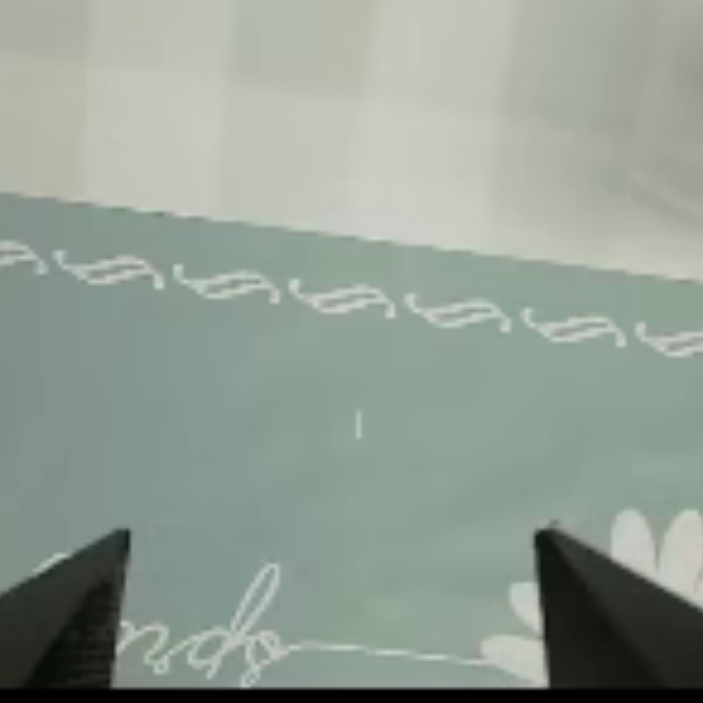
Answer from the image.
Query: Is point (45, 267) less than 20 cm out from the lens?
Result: No.
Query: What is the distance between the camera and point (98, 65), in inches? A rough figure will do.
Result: About 12 in.
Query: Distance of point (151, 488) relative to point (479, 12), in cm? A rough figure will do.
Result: About 18 cm.
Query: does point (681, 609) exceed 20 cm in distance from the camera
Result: No.
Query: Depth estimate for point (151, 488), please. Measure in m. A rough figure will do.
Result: About 0.35 m.
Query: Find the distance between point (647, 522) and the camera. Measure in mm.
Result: About 353 mm.
